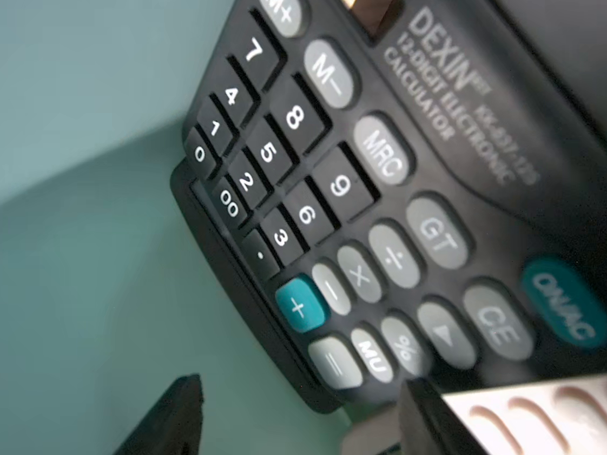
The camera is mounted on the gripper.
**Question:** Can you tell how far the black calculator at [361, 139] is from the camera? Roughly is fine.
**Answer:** The distance between the lens and the black calculator at [361, 139] is 8 cm.

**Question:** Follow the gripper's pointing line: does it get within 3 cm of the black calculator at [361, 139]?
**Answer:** no

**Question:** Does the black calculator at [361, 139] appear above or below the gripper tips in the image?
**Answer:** In the image, the black calculator at [361, 139] is above the gripper tips.

